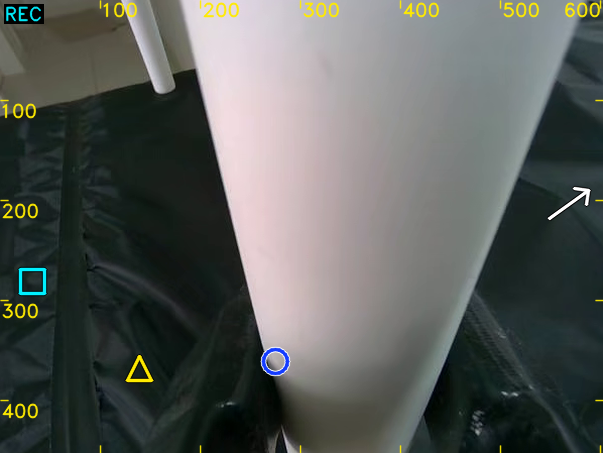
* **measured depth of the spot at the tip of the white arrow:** 0.304 meters.
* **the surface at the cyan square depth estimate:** 0.276 meters.
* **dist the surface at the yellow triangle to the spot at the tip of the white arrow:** 0.332 meters.
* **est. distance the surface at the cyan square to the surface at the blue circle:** 0.277 meters.
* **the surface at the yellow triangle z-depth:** 0.225 meters.
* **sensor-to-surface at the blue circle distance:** 0.063 meters.
